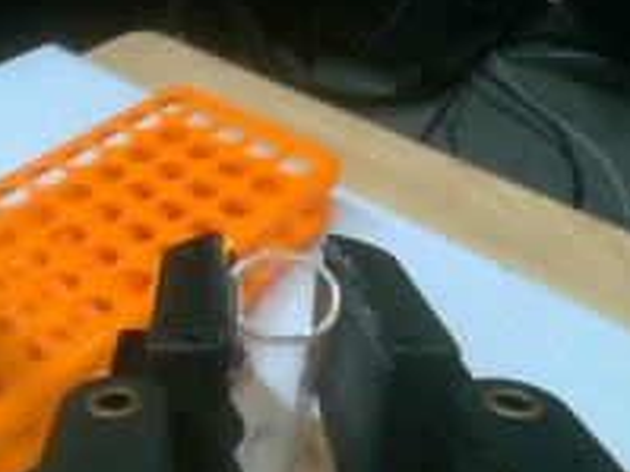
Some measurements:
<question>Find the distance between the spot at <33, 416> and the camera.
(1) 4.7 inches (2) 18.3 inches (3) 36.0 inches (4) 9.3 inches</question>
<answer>4</answer>
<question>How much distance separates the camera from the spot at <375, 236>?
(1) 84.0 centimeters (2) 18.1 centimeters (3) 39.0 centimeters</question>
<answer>3</answer>
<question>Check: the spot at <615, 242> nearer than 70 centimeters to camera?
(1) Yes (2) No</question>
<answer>1</answer>
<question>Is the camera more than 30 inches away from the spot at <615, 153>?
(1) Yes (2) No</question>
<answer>1</answer>
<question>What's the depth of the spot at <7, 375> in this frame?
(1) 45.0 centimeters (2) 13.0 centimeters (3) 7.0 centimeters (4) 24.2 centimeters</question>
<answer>4</answer>
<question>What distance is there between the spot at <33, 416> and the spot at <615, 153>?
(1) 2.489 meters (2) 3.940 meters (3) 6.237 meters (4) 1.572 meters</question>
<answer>4</answer>
